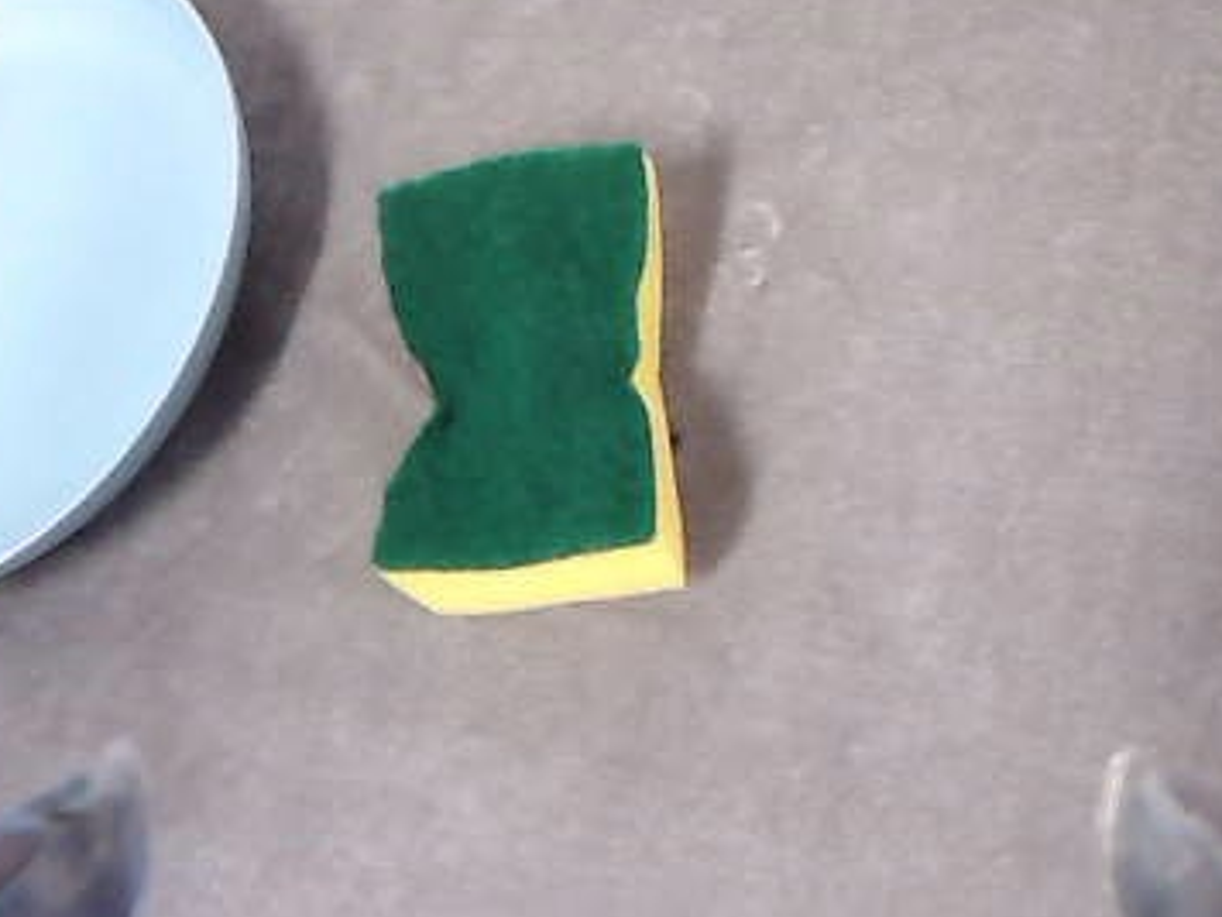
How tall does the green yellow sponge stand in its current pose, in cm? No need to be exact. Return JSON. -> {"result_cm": 4}
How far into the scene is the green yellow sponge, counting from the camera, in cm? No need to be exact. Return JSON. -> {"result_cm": 35}
